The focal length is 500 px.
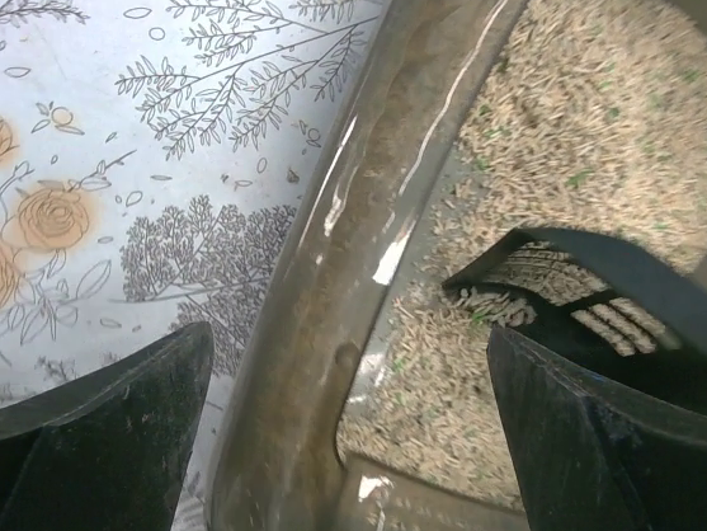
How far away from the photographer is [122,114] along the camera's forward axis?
8.63 inches

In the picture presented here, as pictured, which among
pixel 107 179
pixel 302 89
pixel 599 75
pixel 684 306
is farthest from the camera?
pixel 599 75

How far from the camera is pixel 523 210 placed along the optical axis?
26.5cm

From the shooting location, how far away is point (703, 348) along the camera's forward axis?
174mm

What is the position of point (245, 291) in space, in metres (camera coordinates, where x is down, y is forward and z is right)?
(0.012, 0.238, -0.052)

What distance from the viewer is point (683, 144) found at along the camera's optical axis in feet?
0.948

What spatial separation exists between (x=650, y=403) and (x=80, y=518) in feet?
0.322

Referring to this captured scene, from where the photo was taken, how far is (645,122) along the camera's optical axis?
27.9 cm

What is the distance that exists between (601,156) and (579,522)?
0.757 ft

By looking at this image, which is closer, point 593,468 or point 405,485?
point 593,468

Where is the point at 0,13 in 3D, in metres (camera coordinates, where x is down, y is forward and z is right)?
(-0.103, 0.205, -0.144)

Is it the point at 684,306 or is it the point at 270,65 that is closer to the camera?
the point at 684,306

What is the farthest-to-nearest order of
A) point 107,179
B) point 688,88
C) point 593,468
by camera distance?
point 688,88 > point 107,179 > point 593,468

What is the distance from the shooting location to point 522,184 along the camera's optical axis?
0.863 feet

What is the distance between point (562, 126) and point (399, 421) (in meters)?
0.176

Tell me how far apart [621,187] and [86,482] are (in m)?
0.288

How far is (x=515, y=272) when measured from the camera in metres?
0.219

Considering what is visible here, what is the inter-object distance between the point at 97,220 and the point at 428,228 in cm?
15.3

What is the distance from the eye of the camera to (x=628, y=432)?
0.073m

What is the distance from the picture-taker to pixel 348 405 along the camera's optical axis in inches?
9.42

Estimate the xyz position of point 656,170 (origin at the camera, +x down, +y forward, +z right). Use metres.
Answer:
(-0.055, 0.286, 0.176)

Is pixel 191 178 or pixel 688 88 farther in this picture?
pixel 688 88

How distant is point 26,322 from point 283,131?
0.142 meters
